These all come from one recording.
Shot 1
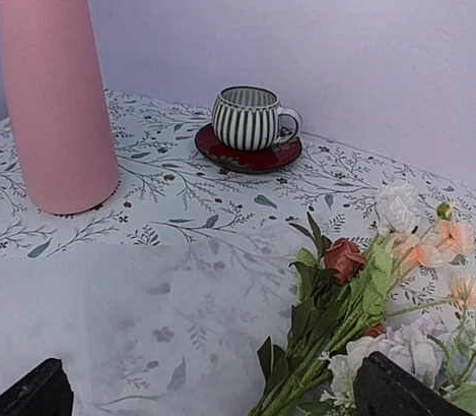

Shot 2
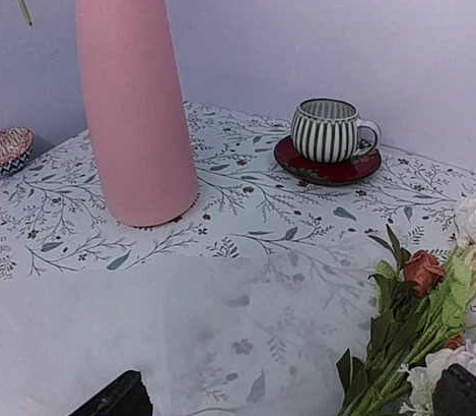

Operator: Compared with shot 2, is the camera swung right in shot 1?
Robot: yes
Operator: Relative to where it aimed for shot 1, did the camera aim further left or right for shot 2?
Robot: left
